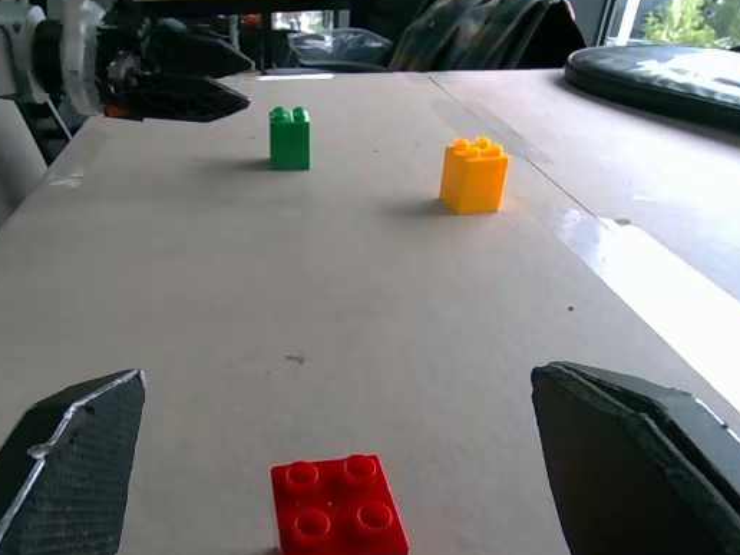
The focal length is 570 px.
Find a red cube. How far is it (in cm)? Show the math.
Pixel: (340, 542)
Opposite edges: (282, 553), (408, 541)
Size in pixels = sqrt((408 - 282)^2 + (553 - 541)^2) = 127 px
True size ≈ 3.1 cm
Distance from the camera = focal length * true size / size in pixels = 570 * 3.1 / 127 = 13.9 cm
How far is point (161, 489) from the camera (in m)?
0.195
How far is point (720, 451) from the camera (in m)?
0.065
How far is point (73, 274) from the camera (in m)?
0.317
